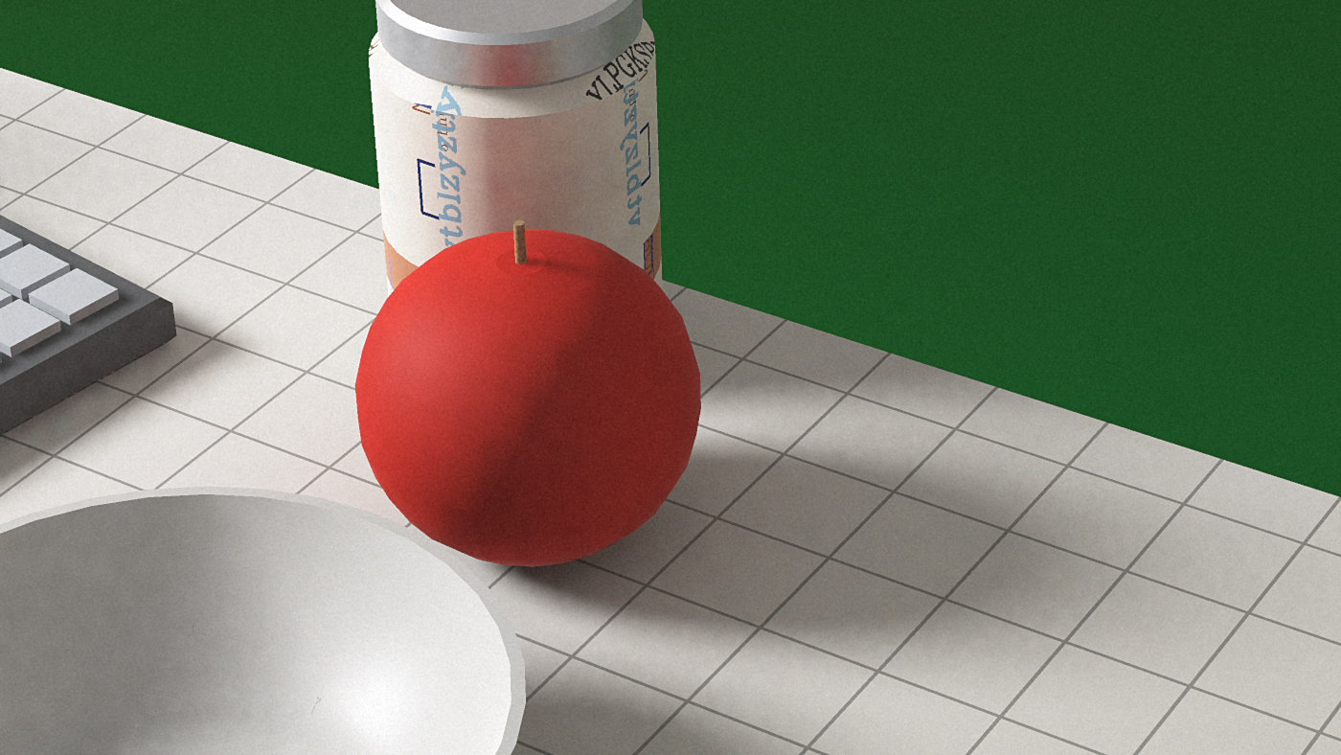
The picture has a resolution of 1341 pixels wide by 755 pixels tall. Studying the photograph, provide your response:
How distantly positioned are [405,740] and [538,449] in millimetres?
72

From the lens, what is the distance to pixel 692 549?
2.583ft

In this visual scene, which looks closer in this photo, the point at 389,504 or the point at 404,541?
the point at 404,541

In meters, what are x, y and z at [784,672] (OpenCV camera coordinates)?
(0.025, 0.066, 0.748)

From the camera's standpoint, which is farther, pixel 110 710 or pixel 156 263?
pixel 156 263

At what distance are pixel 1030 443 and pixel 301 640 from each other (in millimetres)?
194

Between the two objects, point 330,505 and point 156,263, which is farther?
point 156,263

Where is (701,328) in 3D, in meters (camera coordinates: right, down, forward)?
(0.008, -0.013, 0.867)

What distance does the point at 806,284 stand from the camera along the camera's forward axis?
265.9 centimetres

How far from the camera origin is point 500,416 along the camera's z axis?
2.420ft

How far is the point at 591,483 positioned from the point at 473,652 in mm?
58

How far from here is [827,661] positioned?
2.465ft

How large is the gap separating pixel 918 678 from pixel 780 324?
149 millimetres

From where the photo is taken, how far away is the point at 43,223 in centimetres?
91.9

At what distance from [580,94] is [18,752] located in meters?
0.207

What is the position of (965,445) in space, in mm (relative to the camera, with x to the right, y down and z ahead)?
(72, 16, 820)

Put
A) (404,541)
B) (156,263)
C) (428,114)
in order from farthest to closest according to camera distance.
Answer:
(156,263)
(428,114)
(404,541)

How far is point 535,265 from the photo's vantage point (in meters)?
0.755

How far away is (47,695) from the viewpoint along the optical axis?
2.389ft

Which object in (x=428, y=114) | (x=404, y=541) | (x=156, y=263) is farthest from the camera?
(x=156, y=263)

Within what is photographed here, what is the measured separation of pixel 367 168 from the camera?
2.828m

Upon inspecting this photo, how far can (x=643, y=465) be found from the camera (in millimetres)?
752

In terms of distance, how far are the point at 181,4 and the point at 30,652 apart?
2.410 meters
